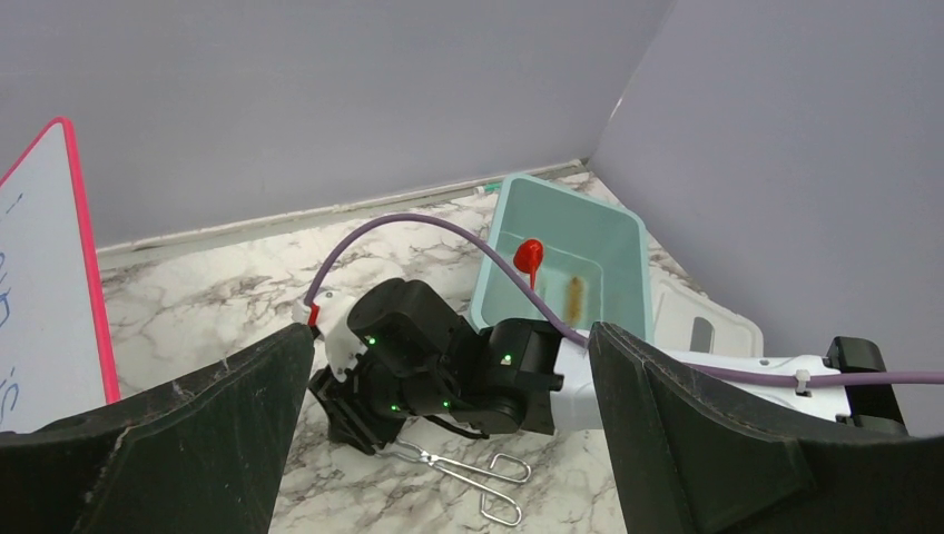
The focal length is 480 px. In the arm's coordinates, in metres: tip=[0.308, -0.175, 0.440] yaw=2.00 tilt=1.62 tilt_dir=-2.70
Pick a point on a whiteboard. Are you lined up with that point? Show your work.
Whiteboard: pixel (57, 362)
Spot straight below the gripper: below the image
Offset right in the image ≈ -0.219 m
Offset up in the image ≈ 0.085 m
Image right, in the arm's axes = (cos(yaw), sin(yaw)) = (cos(2.00), sin(2.00)) = (-0.416, 0.909)
Image up, in the arm's axes = (-sin(yaw), cos(yaw)) = (-0.909, -0.416)
Move = offset right · image right + offset up · image up = -0.219 · (-0.416, 0.909) + 0.085 · (-0.909, -0.416) = (0.014, -0.234) m
New position = tip + move = (0.308, -0.175) + (0.014, -0.234) = (0.322, -0.409) m
Distance to move = √(0.014² + (-0.234)²) = 0.234 m
Lined up (within 0.02 m)? 0.234 ≥ 0.02, so no
